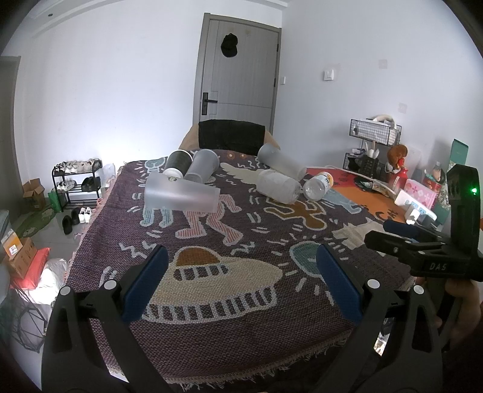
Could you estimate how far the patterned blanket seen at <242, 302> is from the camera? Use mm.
210mm
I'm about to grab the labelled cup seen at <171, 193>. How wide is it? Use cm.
6.5cm
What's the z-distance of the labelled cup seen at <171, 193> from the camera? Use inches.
14.1in
